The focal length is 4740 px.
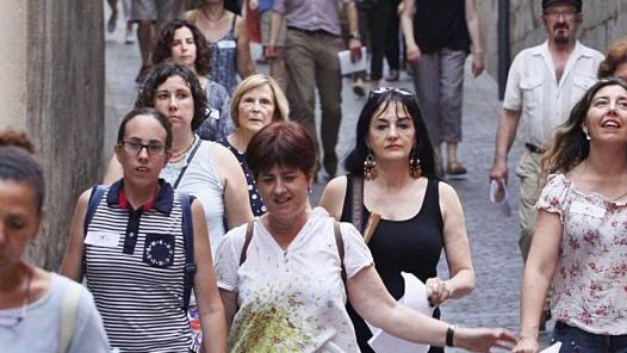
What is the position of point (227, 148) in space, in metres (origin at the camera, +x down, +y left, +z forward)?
(-0.09, 0.29, 15.79)

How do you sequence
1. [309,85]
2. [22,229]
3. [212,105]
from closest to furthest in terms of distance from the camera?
[22,229]
[212,105]
[309,85]

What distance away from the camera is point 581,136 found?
14.1 meters

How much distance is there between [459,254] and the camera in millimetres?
14104

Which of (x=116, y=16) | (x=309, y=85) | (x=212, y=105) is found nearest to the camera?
(x=212, y=105)

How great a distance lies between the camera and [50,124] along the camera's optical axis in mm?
25902

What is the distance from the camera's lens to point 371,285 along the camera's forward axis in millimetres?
13132

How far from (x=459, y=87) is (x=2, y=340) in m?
24.7

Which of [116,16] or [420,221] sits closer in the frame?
[420,221]

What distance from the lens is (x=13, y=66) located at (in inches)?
906

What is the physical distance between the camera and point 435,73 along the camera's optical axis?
107 feet

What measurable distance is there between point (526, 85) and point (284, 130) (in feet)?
34.8

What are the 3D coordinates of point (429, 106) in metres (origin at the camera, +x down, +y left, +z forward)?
(-0.49, -0.81, 32.99)

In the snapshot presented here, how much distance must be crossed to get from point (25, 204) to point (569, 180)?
5.97m

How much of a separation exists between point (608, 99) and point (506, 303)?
12.8 meters

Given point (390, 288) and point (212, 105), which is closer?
point (390, 288)

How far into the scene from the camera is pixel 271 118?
16.6 m

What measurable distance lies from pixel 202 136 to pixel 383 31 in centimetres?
2111

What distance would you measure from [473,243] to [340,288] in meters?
16.9

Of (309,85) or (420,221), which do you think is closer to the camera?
(420,221)

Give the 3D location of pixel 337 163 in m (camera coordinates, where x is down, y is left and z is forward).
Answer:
(-0.09, -0.17, 32.69)

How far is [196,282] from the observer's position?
12.9 m

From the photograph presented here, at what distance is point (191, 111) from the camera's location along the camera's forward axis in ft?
50.4
